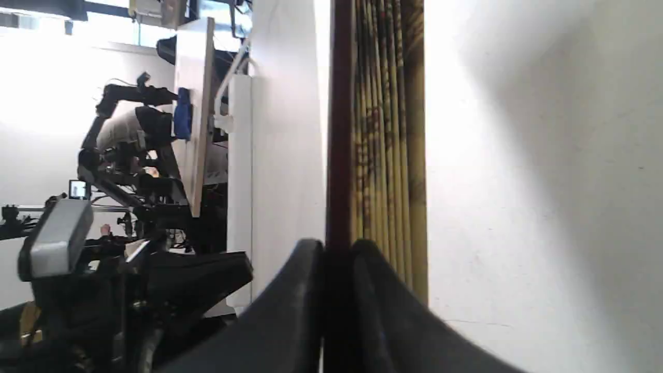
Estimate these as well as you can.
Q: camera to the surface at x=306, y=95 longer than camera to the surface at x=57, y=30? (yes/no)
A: no
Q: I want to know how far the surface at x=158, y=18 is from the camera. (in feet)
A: 11.1 feet
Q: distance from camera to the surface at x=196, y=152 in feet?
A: 5.9 feet
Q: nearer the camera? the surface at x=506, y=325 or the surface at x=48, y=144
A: the surface at x=506, y=325
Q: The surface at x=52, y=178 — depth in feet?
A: 12.7 feet
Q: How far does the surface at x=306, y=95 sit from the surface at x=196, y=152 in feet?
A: 4.3 feet
